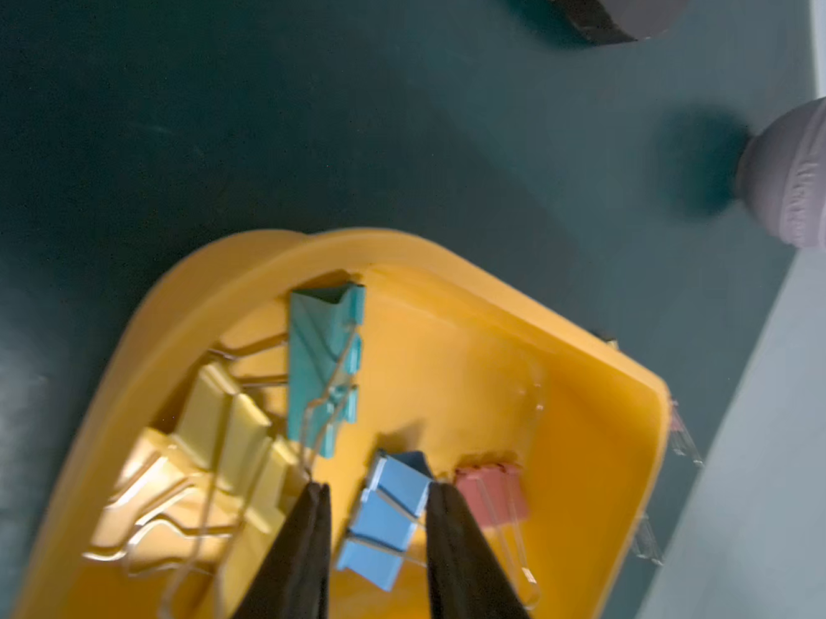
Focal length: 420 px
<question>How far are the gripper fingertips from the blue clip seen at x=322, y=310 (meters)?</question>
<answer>0.058 meters</answer>
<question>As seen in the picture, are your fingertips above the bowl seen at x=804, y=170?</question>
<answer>no</answer>
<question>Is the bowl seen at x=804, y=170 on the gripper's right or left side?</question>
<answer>right</answer>
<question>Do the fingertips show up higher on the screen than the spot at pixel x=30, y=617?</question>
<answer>yes</answer>
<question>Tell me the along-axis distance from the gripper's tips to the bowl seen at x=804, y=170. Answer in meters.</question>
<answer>0.228 meters</answer>
